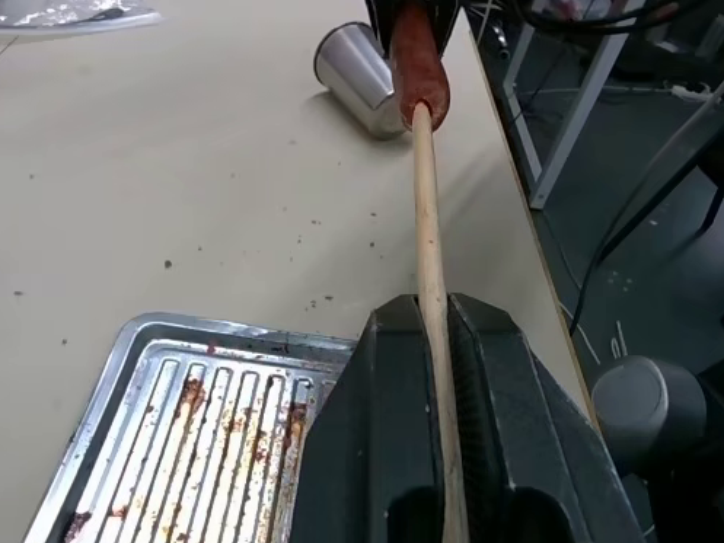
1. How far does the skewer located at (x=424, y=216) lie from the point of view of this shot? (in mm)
It's roughly 109 mm from the lens.
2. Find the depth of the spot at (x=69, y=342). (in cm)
26.2 cm from the camera.
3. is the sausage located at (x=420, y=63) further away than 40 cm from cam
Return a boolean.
false
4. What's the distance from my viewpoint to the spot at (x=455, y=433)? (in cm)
Around 7.4 cm.
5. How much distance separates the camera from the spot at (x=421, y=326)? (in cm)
Looks like 8.0 cm.
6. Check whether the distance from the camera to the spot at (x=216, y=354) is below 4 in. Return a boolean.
false
